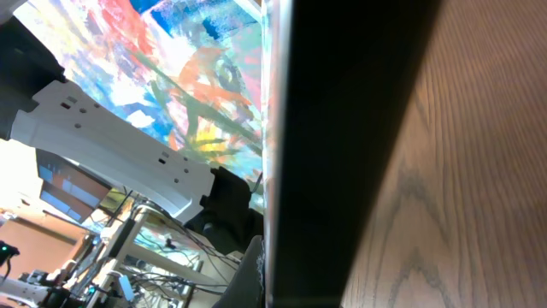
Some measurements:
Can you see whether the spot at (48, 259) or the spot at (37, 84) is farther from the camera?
spot at (48, 259)
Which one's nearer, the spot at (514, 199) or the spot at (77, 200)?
spot at (514, 199)
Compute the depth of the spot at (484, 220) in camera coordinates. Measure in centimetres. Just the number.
24.7
